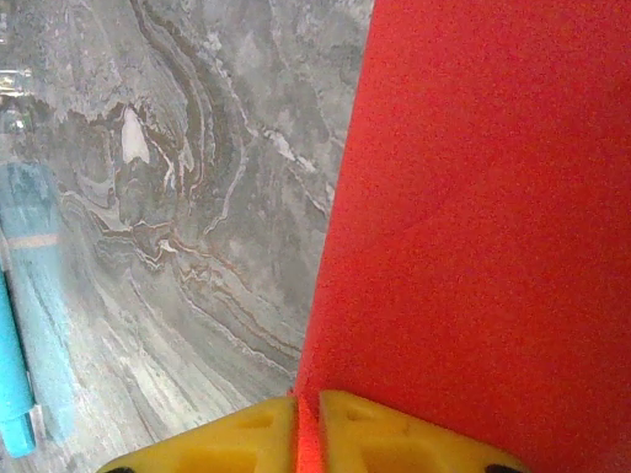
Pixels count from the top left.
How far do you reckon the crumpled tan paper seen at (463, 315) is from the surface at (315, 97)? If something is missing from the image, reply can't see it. can't see it
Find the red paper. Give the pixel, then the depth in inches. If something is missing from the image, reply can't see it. (527, 186), 2.4 inches
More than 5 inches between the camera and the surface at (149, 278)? yep
